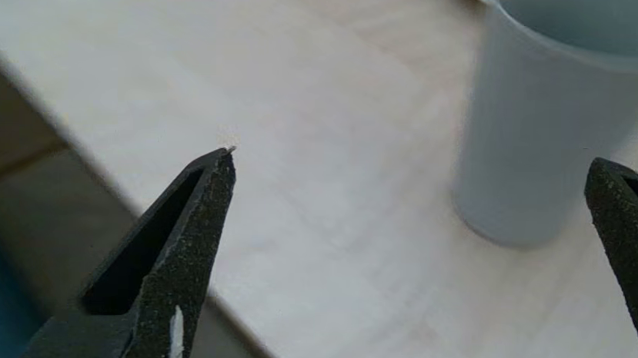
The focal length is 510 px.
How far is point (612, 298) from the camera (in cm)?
22.9
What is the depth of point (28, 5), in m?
0.381
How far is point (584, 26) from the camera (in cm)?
21.9
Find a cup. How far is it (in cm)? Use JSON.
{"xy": [598, 38], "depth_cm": 21.8}
